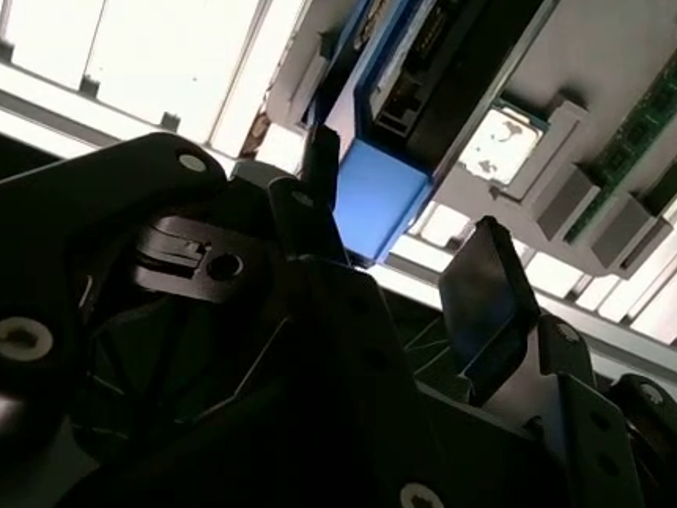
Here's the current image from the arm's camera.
Q1. Depth-wise, the disk at pixel (454,14) or the spot at (474,439): which comes first?
1) the spot at (474,439)
2) the disk at pixel (454,14)
A1. 1

Q2. Find which of the spot at (11,184) and the spot at (384,250) lies farther from the camera.
1) the spot at (11,184)
2) the spot at (384,250)
A2. 2

Q3. hey which is further back, the spot at (611,103) or the spot at (474,30)
1) the spot at (611,103)
2) the spot at (474,30)
A3. 1

Q4. Estimate how far the spot at (474,30) lies from the spot at (11,184) in the physical scene.
1) 0.022 m
2) 0.058 m
3) 0.036 m
4) 0.095 m
A4. 4

